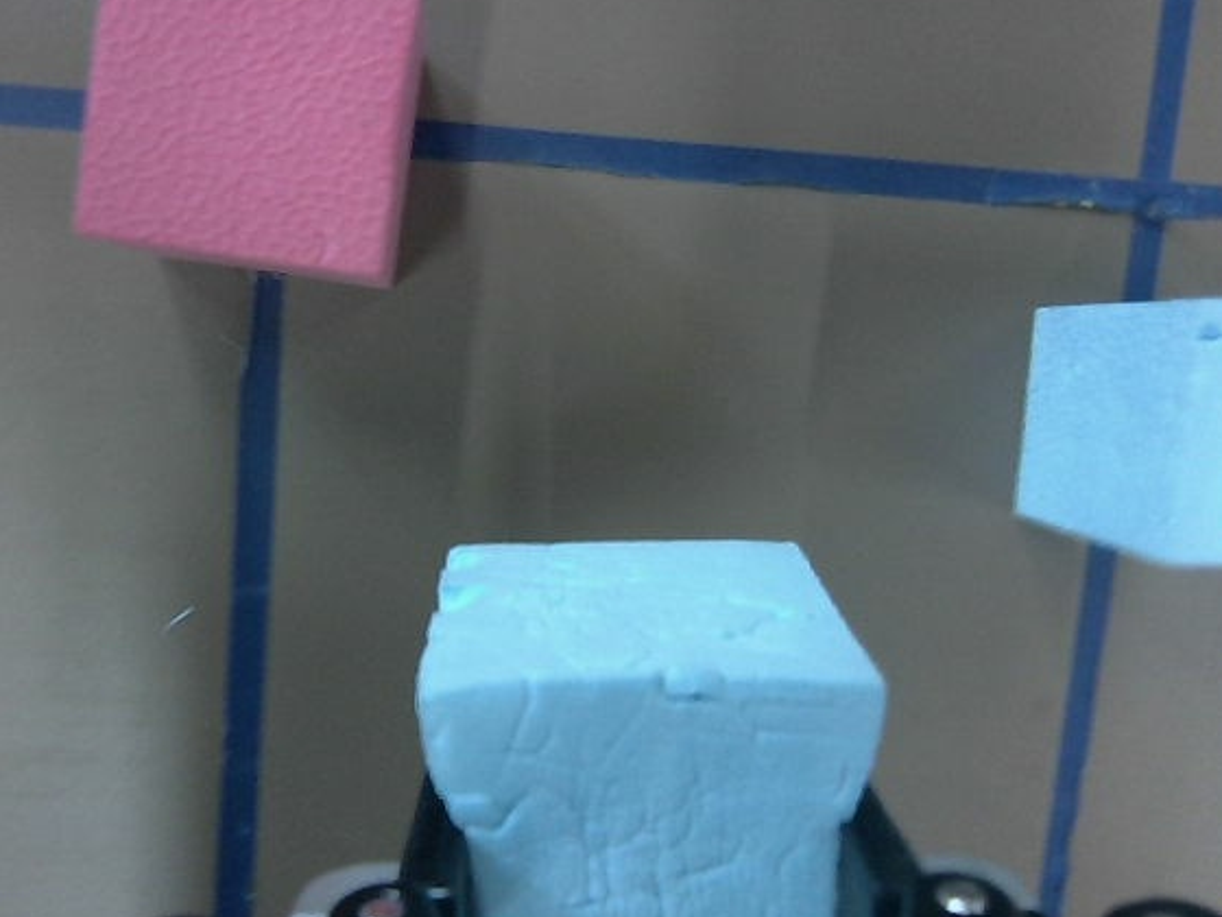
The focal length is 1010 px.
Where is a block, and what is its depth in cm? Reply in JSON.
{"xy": [653, 712], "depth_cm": 13.3}
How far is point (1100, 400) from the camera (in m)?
0.276
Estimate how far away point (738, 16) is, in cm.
27.4
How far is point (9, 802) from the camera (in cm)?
27.1
